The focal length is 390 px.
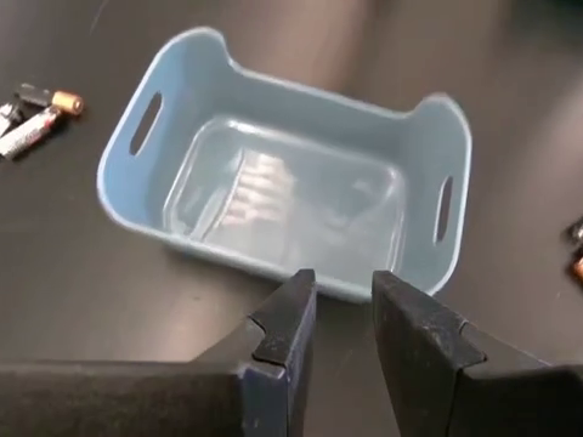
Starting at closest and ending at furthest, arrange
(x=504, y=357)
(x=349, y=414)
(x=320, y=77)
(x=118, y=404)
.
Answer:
(x=118, y=404), (x=504, y=357), (x=349, y=414), (x=320, y=77)

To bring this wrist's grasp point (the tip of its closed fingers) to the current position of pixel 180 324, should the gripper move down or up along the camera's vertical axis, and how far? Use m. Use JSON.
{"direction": "down", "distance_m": 0.052}

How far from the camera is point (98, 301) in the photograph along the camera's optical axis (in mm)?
271

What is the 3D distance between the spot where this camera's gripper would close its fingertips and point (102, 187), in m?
0.160

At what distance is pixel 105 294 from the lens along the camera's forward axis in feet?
0.896

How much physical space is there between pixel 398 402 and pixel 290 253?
20.9cm

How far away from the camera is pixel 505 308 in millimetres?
291

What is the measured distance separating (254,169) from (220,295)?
10.0 cm

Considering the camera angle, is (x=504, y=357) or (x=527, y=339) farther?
(x=527, y=339)

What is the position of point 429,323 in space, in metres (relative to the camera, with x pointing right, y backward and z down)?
(0.026, -0.072, 0.020)

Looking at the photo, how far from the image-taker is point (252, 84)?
0.289 metres

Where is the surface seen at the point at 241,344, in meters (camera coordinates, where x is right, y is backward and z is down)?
(-0.008, -0.065, 0.021)

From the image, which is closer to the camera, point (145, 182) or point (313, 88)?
point (145, 182)

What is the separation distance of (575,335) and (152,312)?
1.025 feet

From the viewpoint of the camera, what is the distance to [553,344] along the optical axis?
284 millimetres

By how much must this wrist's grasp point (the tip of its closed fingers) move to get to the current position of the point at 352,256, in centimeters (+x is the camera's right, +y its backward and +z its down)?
(3.1, -18.2, 0.8)

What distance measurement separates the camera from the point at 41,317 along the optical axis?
26.5cm

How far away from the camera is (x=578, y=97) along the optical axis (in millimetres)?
375

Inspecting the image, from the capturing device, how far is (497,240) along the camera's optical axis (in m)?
0.311

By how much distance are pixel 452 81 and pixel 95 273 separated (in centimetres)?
34.7

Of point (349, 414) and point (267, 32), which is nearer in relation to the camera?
point (349, 414)

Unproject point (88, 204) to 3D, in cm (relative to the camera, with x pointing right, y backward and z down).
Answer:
(-15.0, -29.5, -1.0)

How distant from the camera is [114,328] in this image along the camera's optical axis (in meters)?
0.265

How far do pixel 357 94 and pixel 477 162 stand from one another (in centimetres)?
12.2

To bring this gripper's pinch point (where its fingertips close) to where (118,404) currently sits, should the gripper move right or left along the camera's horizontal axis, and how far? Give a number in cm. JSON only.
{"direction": "left", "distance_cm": 3.0}

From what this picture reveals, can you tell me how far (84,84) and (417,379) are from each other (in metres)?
0.356

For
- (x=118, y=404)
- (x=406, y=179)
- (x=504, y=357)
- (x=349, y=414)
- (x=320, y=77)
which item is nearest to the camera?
(x=118, y=404)
